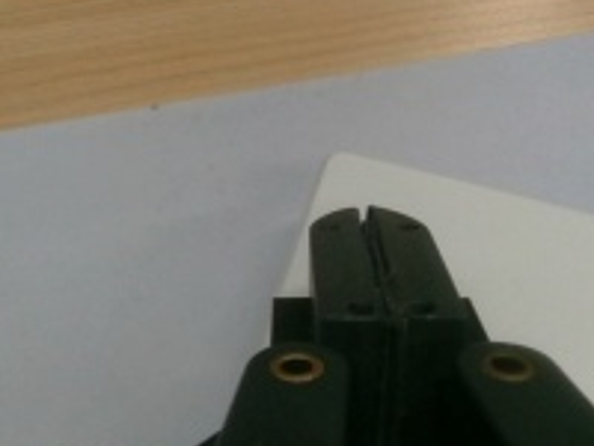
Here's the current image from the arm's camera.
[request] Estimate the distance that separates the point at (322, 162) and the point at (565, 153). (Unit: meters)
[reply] Looks like 0.065 m.
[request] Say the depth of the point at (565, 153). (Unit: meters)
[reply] Looks like 0.172 m.
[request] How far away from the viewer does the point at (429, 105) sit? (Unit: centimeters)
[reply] The depth is 17.9 cm.
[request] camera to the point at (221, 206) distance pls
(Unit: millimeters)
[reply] The camera is 160 mm from the point at (221, 206).
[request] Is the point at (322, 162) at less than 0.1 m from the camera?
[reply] no
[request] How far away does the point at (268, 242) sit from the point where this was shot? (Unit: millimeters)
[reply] 154 mm.
